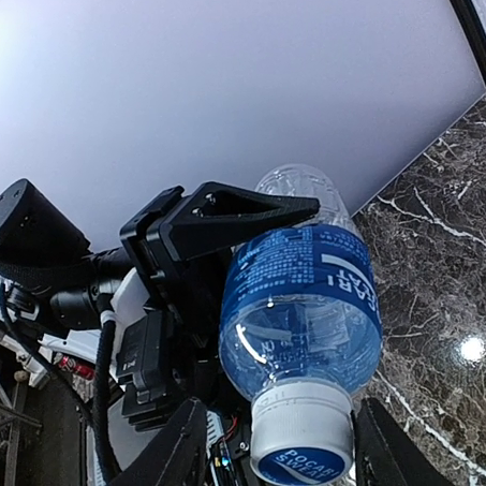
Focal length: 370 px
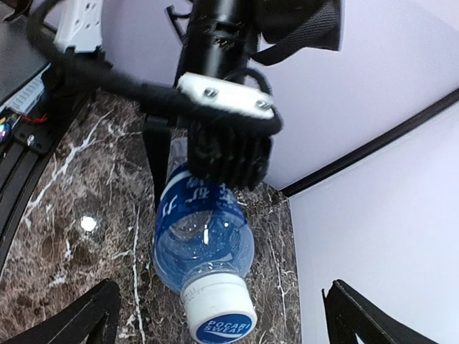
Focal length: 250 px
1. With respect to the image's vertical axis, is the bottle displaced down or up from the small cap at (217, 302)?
up
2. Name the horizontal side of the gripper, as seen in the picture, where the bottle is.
left
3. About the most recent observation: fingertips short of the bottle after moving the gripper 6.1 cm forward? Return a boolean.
false
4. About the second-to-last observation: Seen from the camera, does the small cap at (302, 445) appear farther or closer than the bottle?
closer
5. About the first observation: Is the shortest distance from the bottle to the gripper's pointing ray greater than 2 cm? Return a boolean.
false
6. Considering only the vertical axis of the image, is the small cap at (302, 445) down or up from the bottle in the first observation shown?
down
